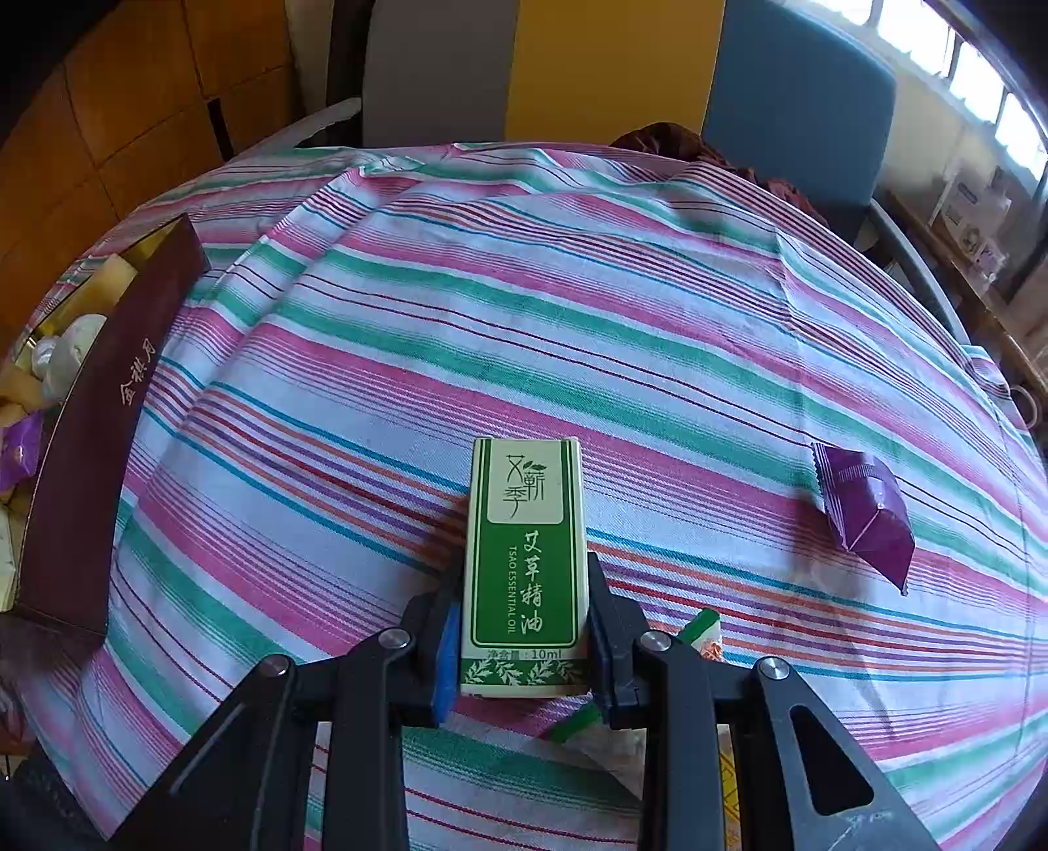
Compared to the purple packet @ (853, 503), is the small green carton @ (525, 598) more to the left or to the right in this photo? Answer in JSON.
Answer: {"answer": "left"}
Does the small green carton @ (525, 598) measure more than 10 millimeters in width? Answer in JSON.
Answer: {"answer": true}
